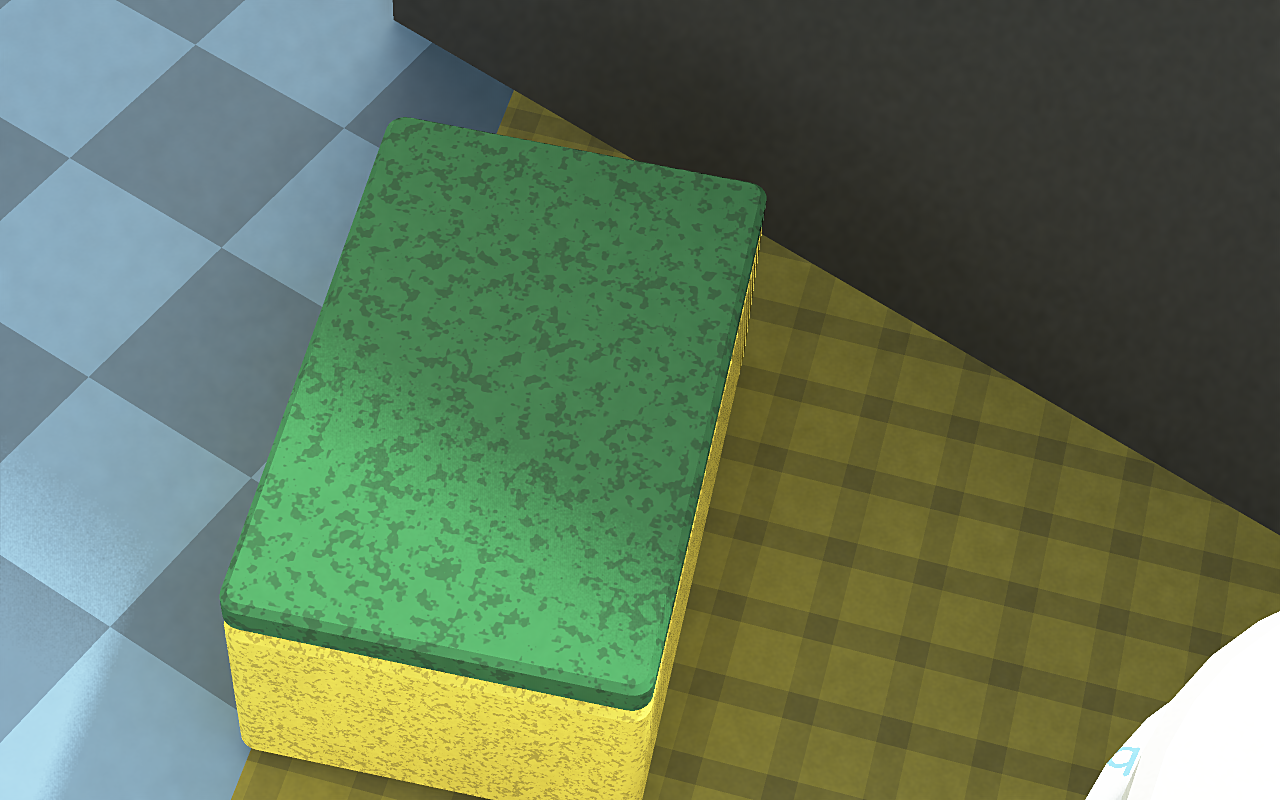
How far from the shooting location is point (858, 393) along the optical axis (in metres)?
0.398

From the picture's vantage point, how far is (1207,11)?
0.325 m

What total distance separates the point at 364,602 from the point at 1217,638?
5.21 inches

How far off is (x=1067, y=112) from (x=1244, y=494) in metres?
0.071

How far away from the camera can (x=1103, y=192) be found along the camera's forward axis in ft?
1.179

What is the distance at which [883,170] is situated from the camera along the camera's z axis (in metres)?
0.386

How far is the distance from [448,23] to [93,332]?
0.273 ft

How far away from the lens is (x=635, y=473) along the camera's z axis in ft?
1.110

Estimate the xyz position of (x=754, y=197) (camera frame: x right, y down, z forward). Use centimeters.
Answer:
(1.7, -3.0, 36.8)

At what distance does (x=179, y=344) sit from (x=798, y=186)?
10.1 cm

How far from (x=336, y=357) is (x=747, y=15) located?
0.086m

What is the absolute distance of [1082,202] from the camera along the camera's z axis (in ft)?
1.193

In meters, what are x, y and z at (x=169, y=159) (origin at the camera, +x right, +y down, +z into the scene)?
(-0.079, -0.040, 0.419)

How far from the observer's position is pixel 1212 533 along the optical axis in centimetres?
38.6

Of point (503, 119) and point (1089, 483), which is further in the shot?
point (503, 119)

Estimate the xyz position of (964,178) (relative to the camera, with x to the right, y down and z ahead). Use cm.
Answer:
(4.9, -3.3, 37.6)

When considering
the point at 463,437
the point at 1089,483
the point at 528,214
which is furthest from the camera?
the point at 1089,483

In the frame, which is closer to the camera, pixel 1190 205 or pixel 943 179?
pixel 1190 205

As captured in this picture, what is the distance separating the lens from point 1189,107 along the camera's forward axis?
0.338 metres

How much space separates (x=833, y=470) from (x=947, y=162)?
5.1 cm

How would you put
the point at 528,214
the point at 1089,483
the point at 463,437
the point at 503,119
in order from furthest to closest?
the point at 503,119, the point at 1089,483, the point at 528,214, the point at 463,437

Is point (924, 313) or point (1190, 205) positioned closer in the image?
point (1190, 205)

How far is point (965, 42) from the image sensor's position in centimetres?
35.6
